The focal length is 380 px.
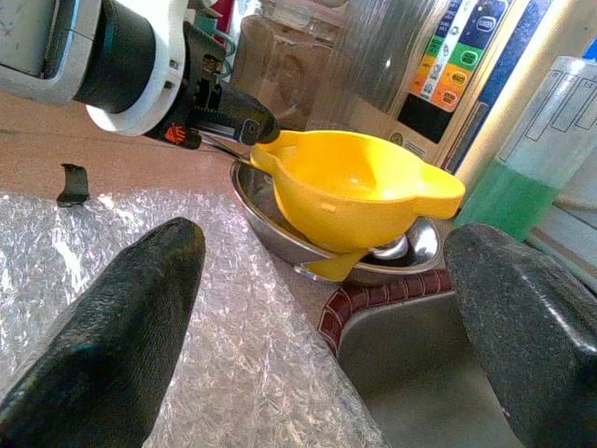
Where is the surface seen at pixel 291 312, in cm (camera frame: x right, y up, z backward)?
(-0.3, -4.6, -18.0)

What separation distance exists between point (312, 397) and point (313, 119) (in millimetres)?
360

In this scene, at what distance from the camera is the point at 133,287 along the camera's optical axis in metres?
0.07

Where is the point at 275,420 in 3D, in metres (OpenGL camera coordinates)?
(-0.007, -0.071, -0.130)

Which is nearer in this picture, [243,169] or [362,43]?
[243,169]

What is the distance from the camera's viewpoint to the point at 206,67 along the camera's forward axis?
7.40 inches

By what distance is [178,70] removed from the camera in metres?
0.17

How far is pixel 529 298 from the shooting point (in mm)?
67

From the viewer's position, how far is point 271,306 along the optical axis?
7.04 inches

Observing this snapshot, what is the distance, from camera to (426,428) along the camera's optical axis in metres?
0.36

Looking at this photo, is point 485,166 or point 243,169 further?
point 485,166

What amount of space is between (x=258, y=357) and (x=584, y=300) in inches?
4.59

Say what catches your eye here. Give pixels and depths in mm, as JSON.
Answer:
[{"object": "shallow steel dish", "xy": [281, 238], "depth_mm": 222}]

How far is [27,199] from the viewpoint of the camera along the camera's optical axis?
0.650 feet

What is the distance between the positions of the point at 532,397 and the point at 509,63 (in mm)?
341

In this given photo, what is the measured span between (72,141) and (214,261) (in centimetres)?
18.5

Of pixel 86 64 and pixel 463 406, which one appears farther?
pixel 463 406

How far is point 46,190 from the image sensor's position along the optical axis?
0.23 metres
